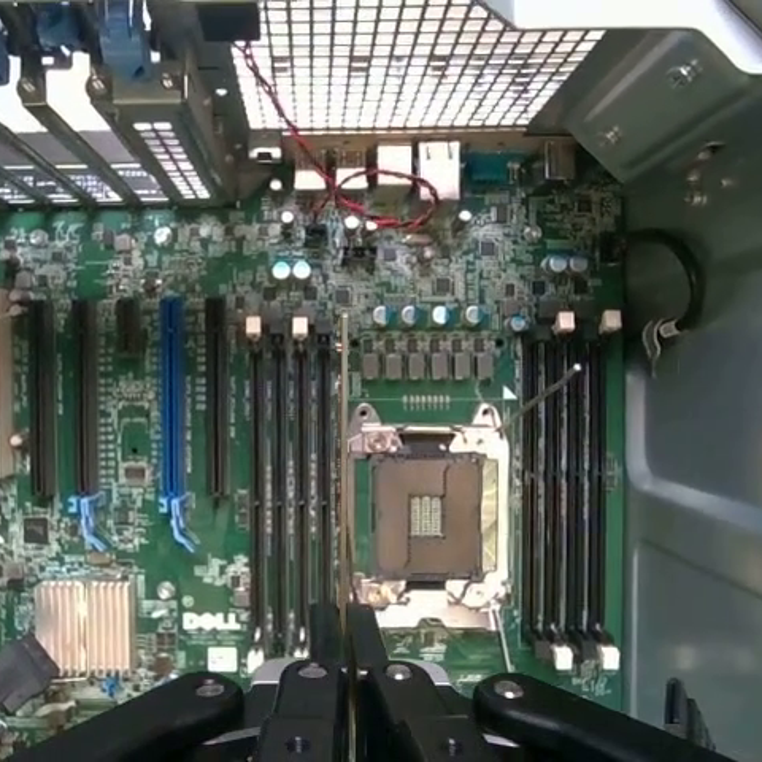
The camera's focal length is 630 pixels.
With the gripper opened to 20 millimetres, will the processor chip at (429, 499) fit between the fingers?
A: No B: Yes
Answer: A: No
